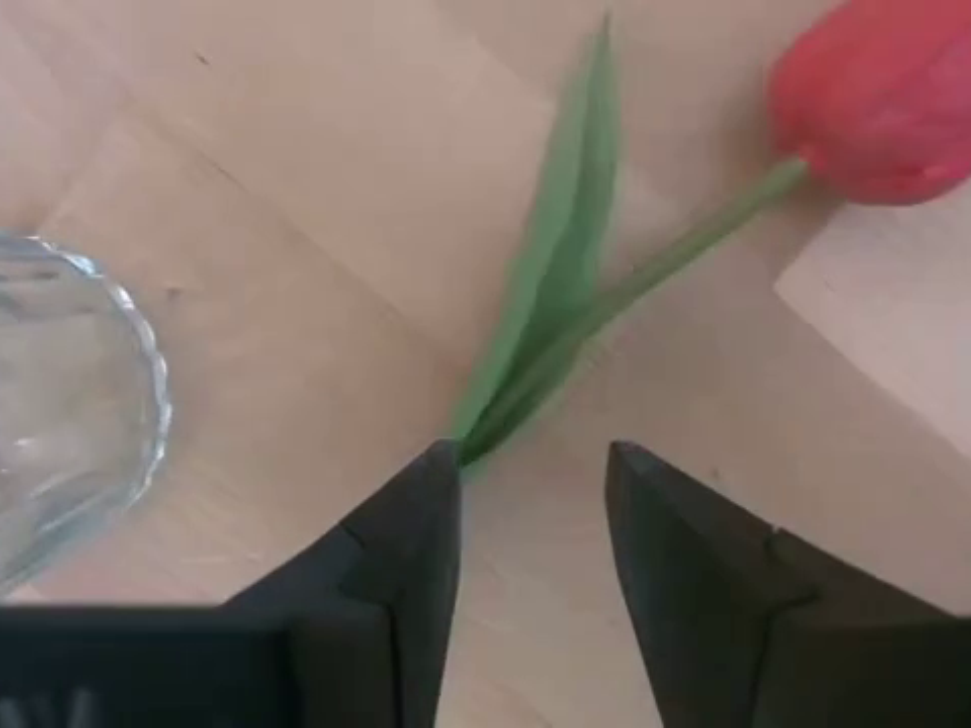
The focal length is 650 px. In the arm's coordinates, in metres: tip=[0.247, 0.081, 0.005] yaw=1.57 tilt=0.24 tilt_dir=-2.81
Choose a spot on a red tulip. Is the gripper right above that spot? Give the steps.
Red tulip: at (927, 81)
Where the gripper would land: (529, 445)
Gap right in the picture ≈ 0.058 m
Gap up in the picture ≈ 0.061 m
Picture right, in the arm's axes = (cos(yaw), sin(yaw)) = (cos(1.57), sin(1.57)) = (0.001, 1.000)
Picture up, in the arm's axes = (-sin(yaw), cos(yaw)) = (-1.000, 0.001)
Move = gap right × picture right + gap up × picture up = 0.058 × (0.001, 1.000) + 0.061 × (-1.000, 0.001) = (-0.061, 0.058) m
Target = tip + move = (0.247, 0.081) + (-0.061, 0.058) = (0.186, 0.139) m
Length of the move = √((-0.061)² + 0.058²) = 0.084 m
Lined up (within 0.02 m)? 0.084 ≥ 0.02, so no
